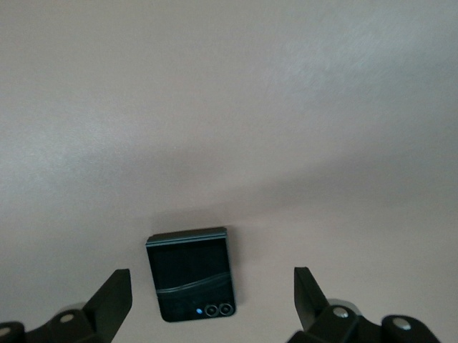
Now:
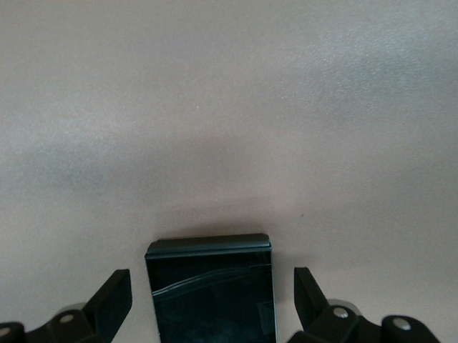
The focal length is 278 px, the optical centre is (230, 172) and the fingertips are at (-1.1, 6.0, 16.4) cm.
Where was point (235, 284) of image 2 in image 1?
[205, 261]
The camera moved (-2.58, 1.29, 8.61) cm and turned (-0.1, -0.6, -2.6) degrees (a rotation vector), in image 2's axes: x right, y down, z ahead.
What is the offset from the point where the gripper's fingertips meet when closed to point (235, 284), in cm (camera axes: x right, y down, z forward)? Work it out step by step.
Match in image 1: (205, 261)
Lens distortion: small
Without the rotation = (205, 261) rotated by (0.1, 0.6, 2.6) degrees = (204, 259)
Parallax in x = 204 − 235 = -31 px
Pixels from centre = 204 − 230 = -26 px
Depth = (focal length × move right − pixels from centre × move ahead) ÷ parallax = (278 × (-2.58) − (-26) × 8.61) ÷ (-31) = (-717.24 − (-223.86)) ÷ (-31) = -493.38 ÷ (-31) = 15.9 cm
Right of the camera = (x − centre x) × depth ÷ focal length = (235 − 230) × 15.9 ÷ 278 = 0.3 cm
Down from the camera = (y − centre y) × depth ÷ focal length = (284 − 172) × 15.9 ÷ 278 = 6.4 cm
Offset = (right, down, depth) − fingertips = (0.3, 6.4, 15.9) − (-1.1, 6.0, 16.4) = (1.4, 0.4, -0.5) cm
Between the fingers? yes
